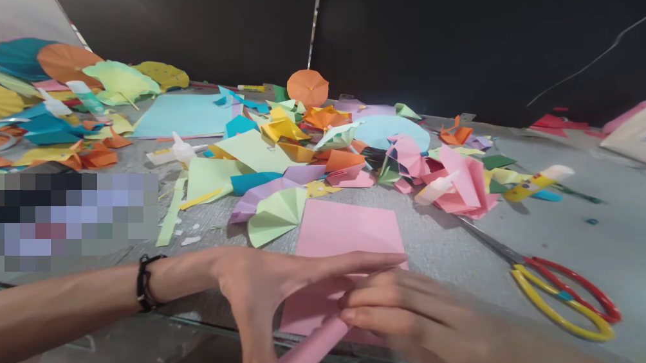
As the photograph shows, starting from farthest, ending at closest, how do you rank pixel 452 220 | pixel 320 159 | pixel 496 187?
1. pixel 496 187
2. pixel 320 159
3. pixel 452 220

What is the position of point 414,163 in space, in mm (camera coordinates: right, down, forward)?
(172, -47, 410)

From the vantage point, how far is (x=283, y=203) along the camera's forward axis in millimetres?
300

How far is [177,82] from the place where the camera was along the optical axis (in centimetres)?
67.5

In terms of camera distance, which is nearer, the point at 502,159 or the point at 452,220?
the point at 452,220

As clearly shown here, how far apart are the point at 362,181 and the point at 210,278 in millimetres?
309

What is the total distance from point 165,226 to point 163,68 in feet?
2.449

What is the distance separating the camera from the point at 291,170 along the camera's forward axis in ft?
1.120

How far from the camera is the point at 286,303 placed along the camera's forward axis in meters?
0.226

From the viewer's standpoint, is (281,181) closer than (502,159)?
Yes

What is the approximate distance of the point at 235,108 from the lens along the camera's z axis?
58.4 cm

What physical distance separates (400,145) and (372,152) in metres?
0.083

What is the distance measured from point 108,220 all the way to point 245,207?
20.5cm

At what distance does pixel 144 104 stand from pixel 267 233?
2.073 ft

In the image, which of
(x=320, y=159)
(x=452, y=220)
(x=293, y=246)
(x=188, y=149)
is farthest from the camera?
(x=320, y=159)

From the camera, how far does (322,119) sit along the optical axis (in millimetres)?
464

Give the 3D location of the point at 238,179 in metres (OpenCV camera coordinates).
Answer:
(-0.139, -0.005, 0.328)

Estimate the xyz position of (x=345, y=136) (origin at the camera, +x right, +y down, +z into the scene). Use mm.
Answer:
(41, -115, 394)

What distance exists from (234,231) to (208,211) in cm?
6.0

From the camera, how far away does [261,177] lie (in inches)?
13.50

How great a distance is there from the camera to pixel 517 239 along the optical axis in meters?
0.369

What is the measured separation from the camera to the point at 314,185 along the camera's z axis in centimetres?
37.9

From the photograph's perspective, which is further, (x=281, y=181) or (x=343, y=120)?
(x=343, y=120)
